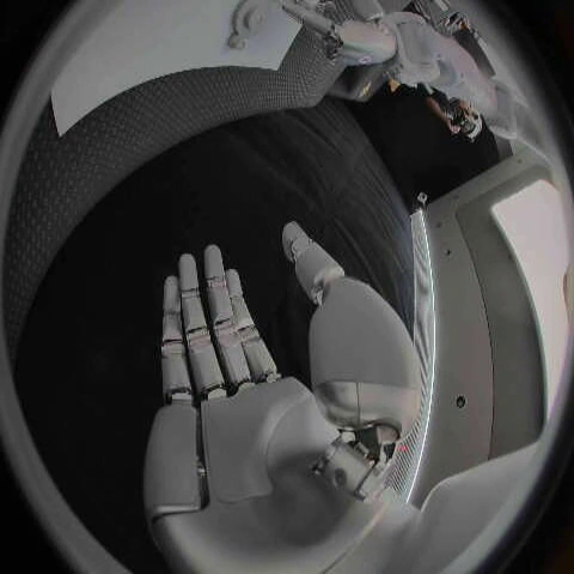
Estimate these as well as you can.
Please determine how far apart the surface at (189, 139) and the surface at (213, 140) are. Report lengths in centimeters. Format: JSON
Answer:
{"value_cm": 5.4}
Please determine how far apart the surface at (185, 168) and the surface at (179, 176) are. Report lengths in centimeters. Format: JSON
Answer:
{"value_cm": 1.9}
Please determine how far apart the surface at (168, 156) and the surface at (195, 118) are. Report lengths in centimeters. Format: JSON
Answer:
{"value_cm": 7.0}
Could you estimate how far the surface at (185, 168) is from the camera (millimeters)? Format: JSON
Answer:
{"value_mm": 223}
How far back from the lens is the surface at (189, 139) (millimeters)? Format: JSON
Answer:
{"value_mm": 221}
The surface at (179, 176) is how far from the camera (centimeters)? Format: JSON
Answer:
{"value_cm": 21.6}
